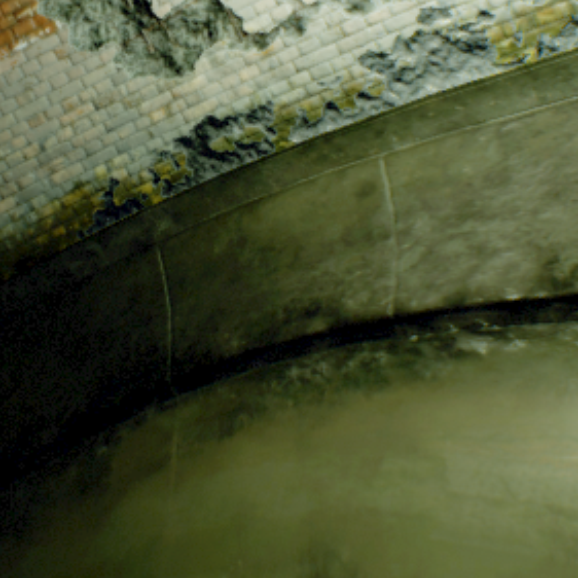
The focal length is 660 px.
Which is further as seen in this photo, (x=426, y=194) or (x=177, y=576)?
(x=426, y=194)

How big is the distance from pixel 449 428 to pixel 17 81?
3.57 m

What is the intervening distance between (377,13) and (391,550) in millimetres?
2997

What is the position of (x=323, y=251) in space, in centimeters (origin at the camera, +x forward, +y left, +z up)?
(412, -19, 25)

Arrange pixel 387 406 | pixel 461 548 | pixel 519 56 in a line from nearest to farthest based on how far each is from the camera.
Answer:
1. pixel 461 548
2. pixel 387 406
3. pixel 519 56

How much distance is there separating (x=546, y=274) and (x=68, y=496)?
2.38 metres

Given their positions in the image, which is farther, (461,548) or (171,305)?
(171,305)

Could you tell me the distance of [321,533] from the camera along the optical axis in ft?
8.26

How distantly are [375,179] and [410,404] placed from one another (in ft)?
5.68

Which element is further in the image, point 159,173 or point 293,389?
point 159,173

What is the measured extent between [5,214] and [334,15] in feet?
9.02

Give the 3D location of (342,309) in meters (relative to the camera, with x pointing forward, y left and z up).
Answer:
(3.56, -0.24, -0.07)

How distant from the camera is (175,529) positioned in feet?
9.19

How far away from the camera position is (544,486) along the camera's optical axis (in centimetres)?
236

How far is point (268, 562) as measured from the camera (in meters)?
2.49

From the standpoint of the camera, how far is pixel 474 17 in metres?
3.85

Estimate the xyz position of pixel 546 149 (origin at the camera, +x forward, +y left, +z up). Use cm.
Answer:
(372, -131, 77)

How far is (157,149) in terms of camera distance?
4.70m

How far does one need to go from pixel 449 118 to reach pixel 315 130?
873 mm

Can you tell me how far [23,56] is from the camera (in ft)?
14.1

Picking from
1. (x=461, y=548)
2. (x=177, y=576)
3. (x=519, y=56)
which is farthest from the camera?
(x=519, y=56)

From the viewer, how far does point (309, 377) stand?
3.39 meters

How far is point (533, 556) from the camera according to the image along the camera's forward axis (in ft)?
7.13
